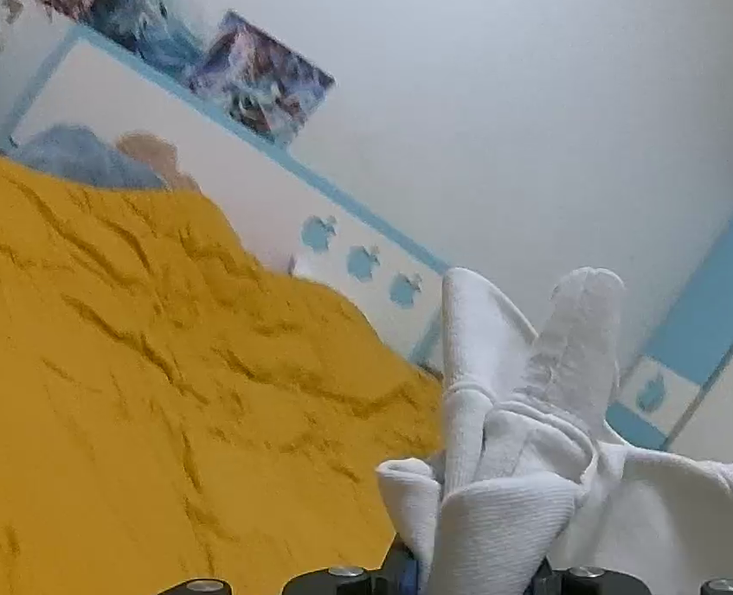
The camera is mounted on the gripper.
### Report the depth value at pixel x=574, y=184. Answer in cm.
215.7 centimetres

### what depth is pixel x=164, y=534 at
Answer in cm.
62.5 centimetres

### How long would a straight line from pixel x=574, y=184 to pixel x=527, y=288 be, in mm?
408 millimetres

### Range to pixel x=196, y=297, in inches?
56.7 inches

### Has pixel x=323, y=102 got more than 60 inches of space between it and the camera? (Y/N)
Y

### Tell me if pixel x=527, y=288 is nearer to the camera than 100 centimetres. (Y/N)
N

